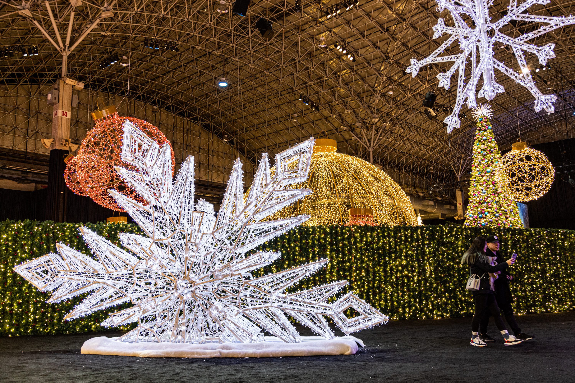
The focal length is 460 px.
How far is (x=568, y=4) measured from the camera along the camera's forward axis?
16.5m

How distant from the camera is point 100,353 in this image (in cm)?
418

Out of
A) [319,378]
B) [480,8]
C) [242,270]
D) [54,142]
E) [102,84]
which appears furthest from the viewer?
[102,84]

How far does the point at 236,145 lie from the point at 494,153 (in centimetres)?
1982

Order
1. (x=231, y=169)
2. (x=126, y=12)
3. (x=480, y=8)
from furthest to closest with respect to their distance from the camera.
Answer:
(x=231, y=169) → (x=126, y=12) → (x=480, y=8)

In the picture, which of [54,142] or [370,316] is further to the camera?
[54,142]

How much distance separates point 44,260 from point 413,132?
923 inches

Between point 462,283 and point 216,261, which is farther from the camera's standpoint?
point 462,283

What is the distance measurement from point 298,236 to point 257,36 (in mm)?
13477

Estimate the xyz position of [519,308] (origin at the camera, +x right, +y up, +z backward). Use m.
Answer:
(4.35, -2.20, -8.60)

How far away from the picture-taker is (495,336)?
5.42 metres

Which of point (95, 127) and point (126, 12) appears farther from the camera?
point (126, 12)

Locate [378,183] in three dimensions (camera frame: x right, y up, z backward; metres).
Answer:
(1.64, 0.14, -8.31)

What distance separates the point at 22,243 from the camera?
21.4 ft

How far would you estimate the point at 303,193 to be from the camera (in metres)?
4.16

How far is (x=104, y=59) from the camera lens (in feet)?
64.9

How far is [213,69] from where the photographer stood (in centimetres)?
2194

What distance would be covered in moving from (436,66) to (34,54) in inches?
649

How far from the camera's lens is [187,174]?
14.2 ft

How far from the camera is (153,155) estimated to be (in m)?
4.21

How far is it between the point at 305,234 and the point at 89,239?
3820 mm

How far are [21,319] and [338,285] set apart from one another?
460 cm

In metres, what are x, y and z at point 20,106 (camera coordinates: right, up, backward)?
(-12.12, 3.88, -20.91)
